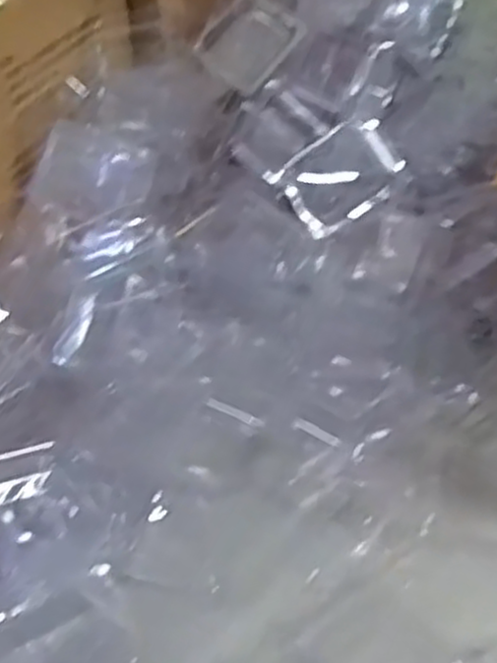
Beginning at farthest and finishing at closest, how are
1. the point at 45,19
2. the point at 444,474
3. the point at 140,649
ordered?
the point at 45,19 > the point at 444,474 > the point at 140,649

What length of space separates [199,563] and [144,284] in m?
0.190

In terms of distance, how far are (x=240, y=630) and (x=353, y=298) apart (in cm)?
28.1

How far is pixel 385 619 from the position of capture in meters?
0.479

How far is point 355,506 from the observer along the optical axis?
53.1 centimetres

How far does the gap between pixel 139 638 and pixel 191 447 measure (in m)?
0.126

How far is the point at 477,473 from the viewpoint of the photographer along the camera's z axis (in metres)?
0.536

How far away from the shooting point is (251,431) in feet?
1.843

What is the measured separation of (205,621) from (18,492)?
138 millimetres

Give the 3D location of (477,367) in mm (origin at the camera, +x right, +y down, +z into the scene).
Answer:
(176, 25, 620)

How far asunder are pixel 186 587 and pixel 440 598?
0.150 meters

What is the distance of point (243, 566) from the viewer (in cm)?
51.6

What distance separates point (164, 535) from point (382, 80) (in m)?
0.451

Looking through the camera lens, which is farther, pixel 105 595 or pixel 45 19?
pixel 45 19

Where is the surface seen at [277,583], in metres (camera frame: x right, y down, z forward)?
(0.017, 0.151, 0.505)

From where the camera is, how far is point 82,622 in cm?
48.1

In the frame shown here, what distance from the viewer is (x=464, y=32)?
2.607 ft

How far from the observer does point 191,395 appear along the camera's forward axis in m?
0.568

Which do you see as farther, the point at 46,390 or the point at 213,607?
the point at 46,390

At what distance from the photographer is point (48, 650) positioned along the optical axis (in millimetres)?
470

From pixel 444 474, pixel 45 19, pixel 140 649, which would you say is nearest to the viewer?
pixel 140 649

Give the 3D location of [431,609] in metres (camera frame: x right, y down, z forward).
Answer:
(0.103, 0.155, 0.477)
